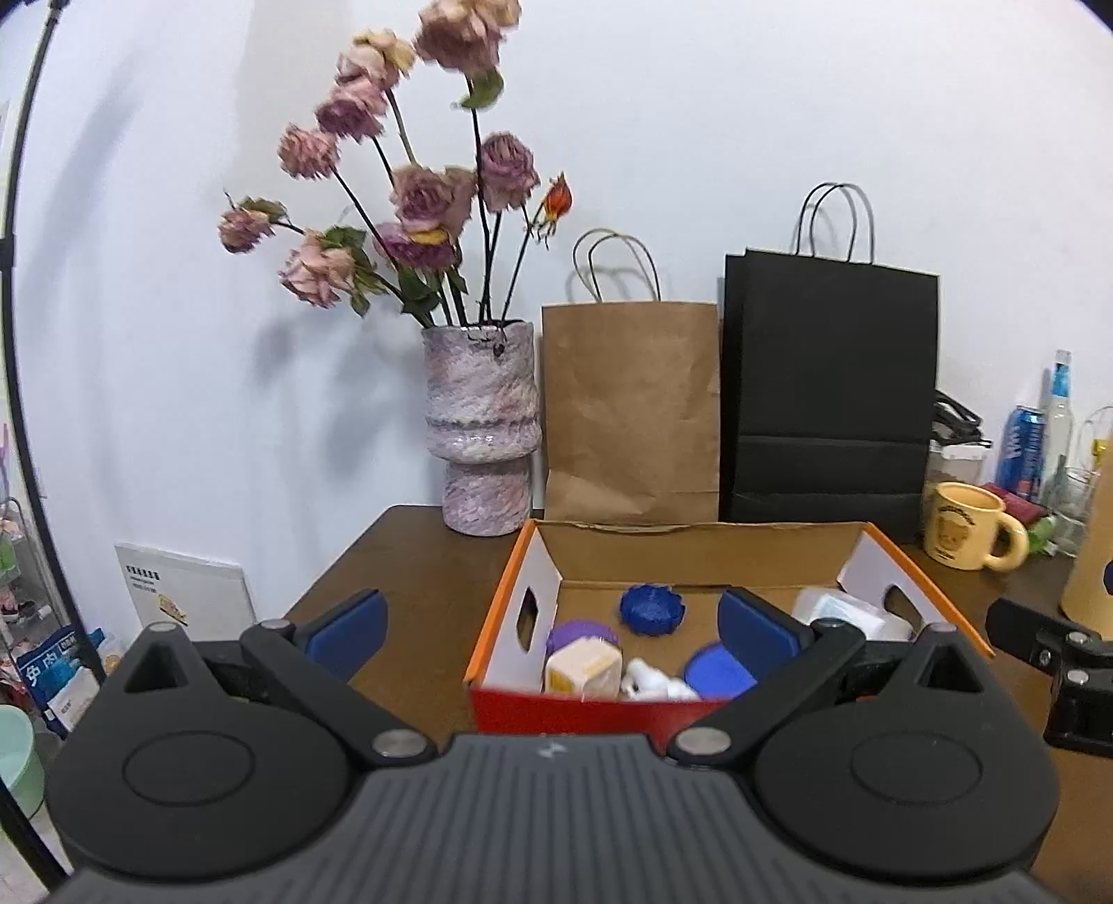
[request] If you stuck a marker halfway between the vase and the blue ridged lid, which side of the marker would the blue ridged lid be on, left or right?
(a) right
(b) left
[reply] (a)
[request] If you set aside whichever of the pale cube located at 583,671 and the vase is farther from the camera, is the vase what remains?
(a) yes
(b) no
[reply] (b)
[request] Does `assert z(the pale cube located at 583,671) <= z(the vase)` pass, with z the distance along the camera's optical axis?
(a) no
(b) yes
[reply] (b)
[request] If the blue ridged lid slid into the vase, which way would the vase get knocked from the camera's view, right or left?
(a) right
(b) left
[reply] (b)
